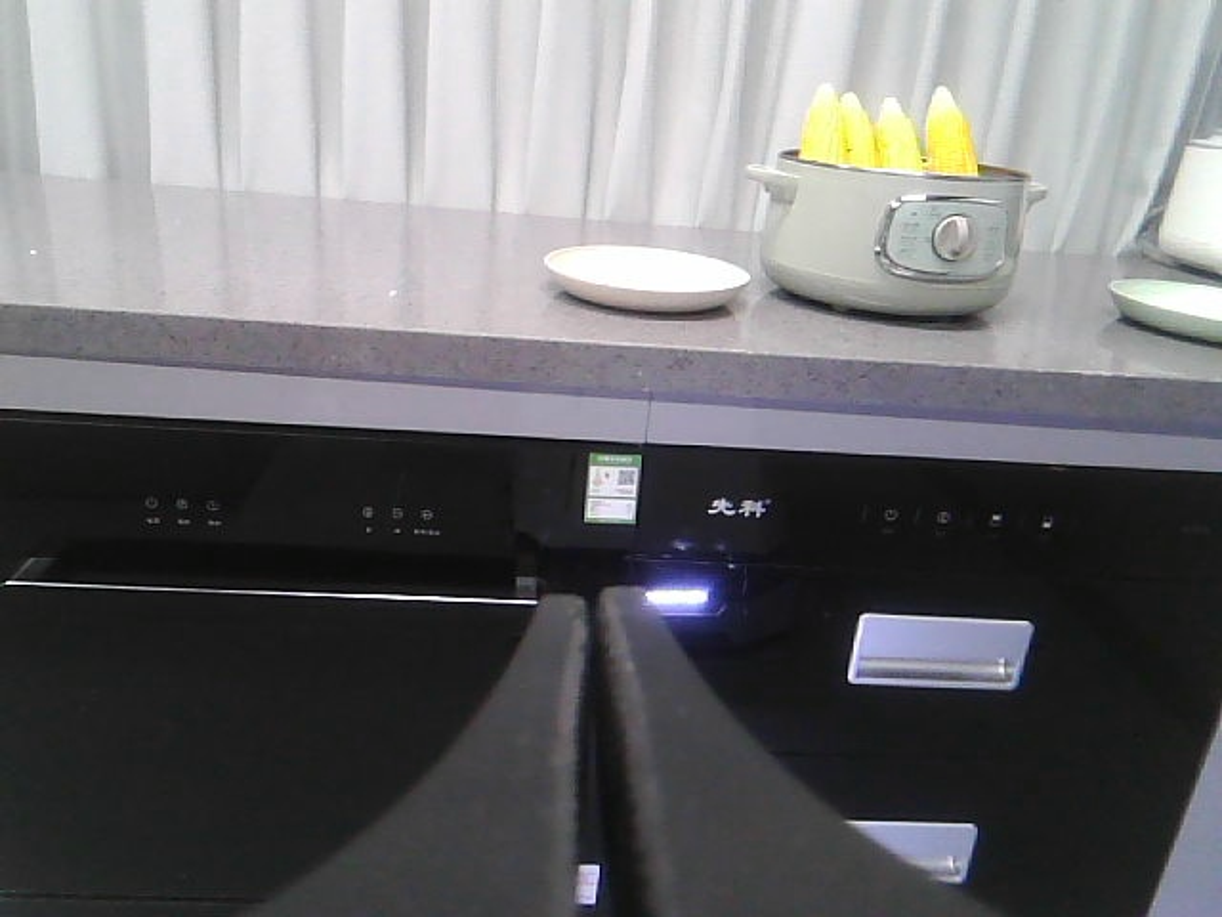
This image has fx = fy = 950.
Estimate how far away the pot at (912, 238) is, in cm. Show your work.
True size ≈ 23.2 cm
Opposite edges: (764, 227), (1019, 246)
Size in the image = √((1019 - 764)² + (246 - 227)²) = 256 px
Depth = focal length · true size / size in the image = 950 · 23.2 / 256 = 86.1 cm
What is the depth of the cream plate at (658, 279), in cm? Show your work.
True size ≈ 17.8 cm
Opposite edges: (551, 274), (746, 284)
Size in the image = √((746 - 551)² + (284 - 274)²) = 195 px
Depth = focal length · true size / size in the image = 950 · 17.8 / 195 = 86.7 cm
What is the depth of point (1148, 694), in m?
0.910
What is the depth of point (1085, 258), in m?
1.352
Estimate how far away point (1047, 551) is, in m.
0.850
